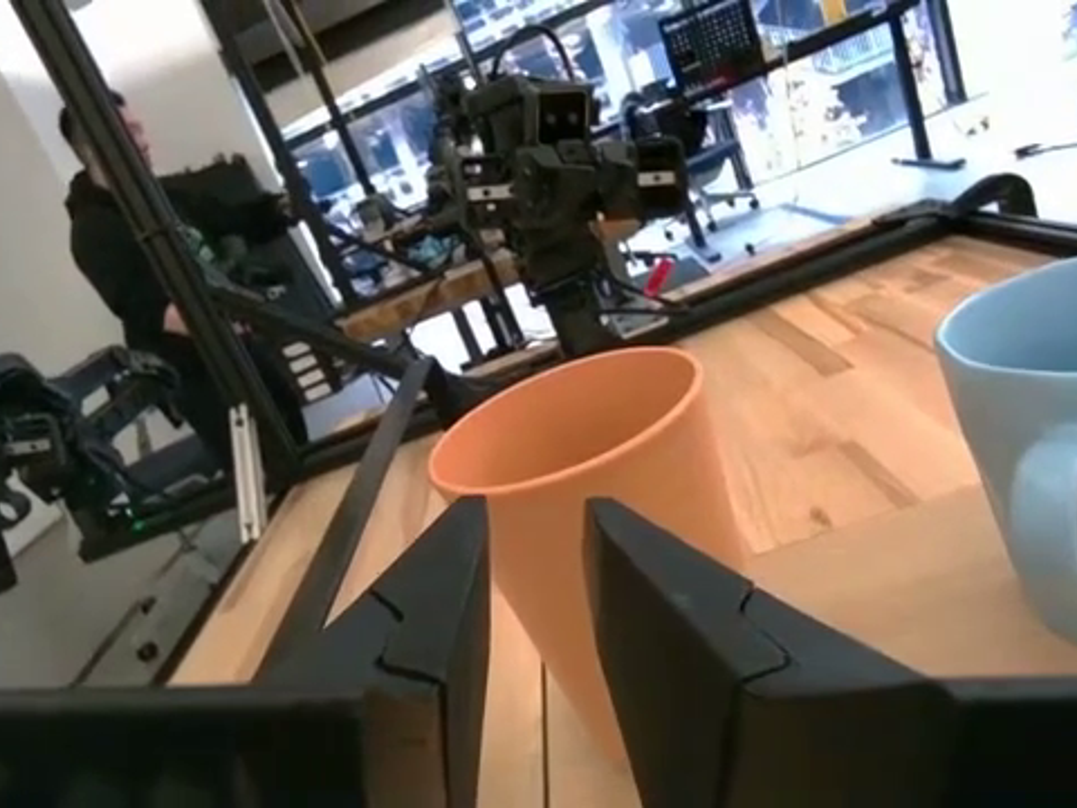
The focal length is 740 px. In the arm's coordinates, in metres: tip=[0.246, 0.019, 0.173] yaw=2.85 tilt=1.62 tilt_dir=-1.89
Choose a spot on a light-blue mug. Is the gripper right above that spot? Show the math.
Light-blue mug: pixel (1073, 346)
Going straight down, the gripper lands: below the picture
Error right in the picture ≈ 0.167 m
Error up in the picture ≈ 0.130 m
Picture right, in the arm's axes = (cos(yaw), sin(yaw)) = (cos(2.85), sin(2.85)) = (-0.958, 0.287)
Picture up, in the arm's axes = (-sin(yaw), cos(yaw)) = (-0.287, -0.958)
Move = error right * picture right + error up * picture up = 0.167 * (-0.958, 0.287) + 0.130 * (-0.287, -0.958) = (-0.197, -0.077) m
Target = tip + move = (0.246, 0.019) + (-0.197, -0.077) = (0.049, -0.058) m
Length of the move = sqrt((-0.197)^2 + (-0.077)^2) = 0.212 m
Lined up (within 0.02 m)? 0.212 >= 0.02, so no
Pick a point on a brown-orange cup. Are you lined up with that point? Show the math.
Brown-orange cup: pixel (593, 429)
Going straight down, the gripper lands: below the picture
Error right in the picture ≈ 0.012 m
Error up in the picture ≈ 0.137 m
Picture right, in the arm's axes = (cos(yaw), sin(yaw)) = (cos(2.85), sin(2.85)) = (-0.958, 0.287)
Picture up, in the arm's axes = (-sin(yaw), cos(yaw)) = (-0.287, -0.958)
Move = error right * picture right + error up * picture up = 0.012 * (-0.958, 0.287) + 0.137 * (-0.287, -0.958) = (-0.051, -0.128) m
Target = tip + move = (0.246, 0.019) + (-0.051, -0.128) = (0.195, -0.109) m
Length of the move = sqrt((-0.051)^2 + (-0.128)^2) = 0.138 m
Lined up (within 0.02 m)? 0.138 >= 0.02, so no
